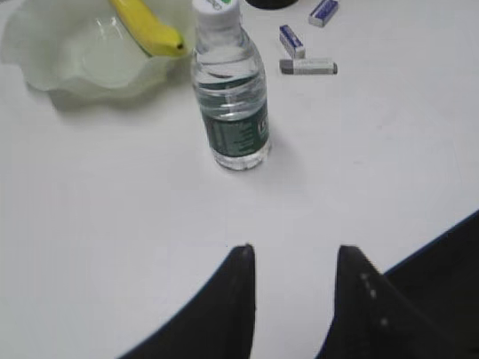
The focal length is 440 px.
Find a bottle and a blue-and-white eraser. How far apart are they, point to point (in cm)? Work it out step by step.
Bottle: pixel (227, 69), depth ~ 31.4 cm
Blue-and-white eraser: pixel (293, 44), depth ~ 49.0 cm
Offset across the image ~ 8.2 cm
Depth offset = 49.0 - 31.4 = 17.6 cm
Distance = sqrt(offset across the image**2 + depth offset**2) = sqrt(8.2**2 + 17.6**2) = 19.4 cm
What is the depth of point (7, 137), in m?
0.444
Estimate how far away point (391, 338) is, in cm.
7.5
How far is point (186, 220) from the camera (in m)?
0.385
